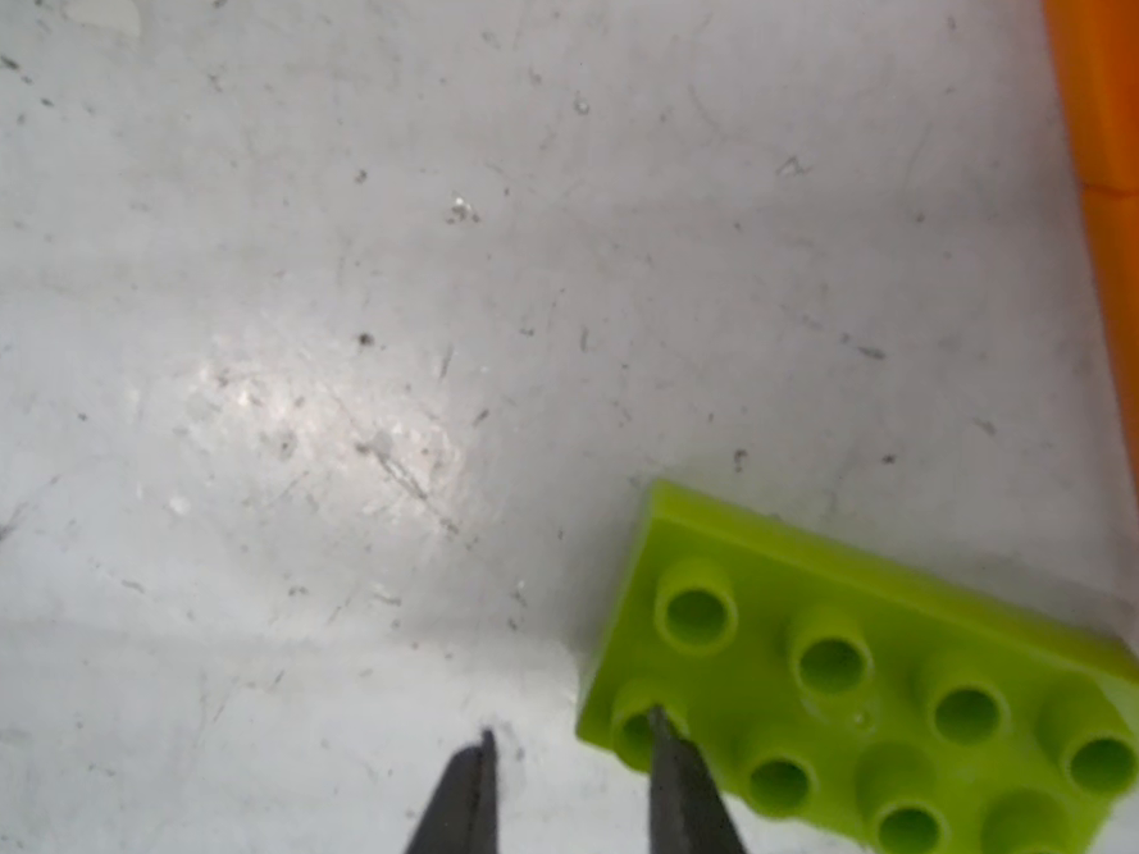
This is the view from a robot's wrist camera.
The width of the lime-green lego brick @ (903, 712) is 31 millimeters.
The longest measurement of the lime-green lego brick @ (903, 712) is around 60 millimeters.
